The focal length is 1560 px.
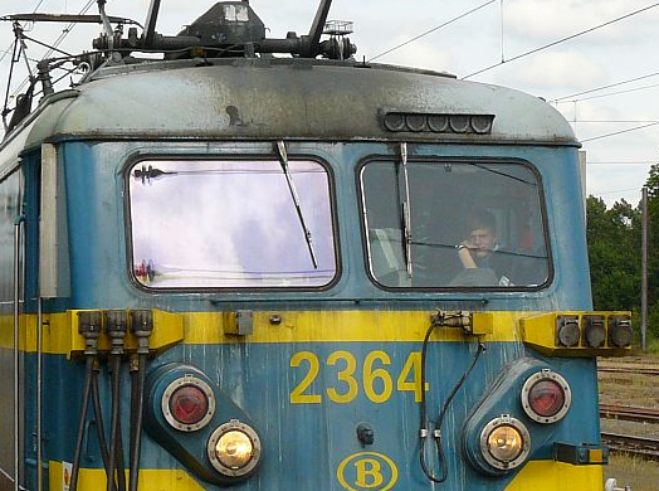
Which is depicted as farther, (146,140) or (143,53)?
(143,53)

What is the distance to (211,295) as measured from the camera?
6.70m

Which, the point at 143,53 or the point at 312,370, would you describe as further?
the point at 143,53

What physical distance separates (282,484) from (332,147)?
154 cm

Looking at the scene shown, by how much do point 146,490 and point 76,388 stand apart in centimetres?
60

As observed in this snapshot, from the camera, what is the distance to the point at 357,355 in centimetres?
671

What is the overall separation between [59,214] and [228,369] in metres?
1.04

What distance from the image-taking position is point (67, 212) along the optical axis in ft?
22.4

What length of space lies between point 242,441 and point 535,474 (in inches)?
51.4

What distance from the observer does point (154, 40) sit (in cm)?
913

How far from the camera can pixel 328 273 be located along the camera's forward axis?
6826 millimetres

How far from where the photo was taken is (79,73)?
10243 millimetres

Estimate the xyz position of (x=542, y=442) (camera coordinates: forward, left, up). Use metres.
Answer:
(6.79, -0.93, -0.86)

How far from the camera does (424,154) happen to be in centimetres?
712

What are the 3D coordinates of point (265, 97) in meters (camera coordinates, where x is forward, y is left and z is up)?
(7.08, 0.28, 0.66)

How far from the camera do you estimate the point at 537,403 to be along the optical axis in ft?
22.3

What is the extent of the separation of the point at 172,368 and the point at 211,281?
46 centimetres

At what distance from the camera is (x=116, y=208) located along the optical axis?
680 centimetres

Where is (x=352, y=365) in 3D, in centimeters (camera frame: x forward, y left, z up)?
(670, -10, -51)

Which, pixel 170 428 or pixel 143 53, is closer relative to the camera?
pixel 170 428

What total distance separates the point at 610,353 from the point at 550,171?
37.3 inches
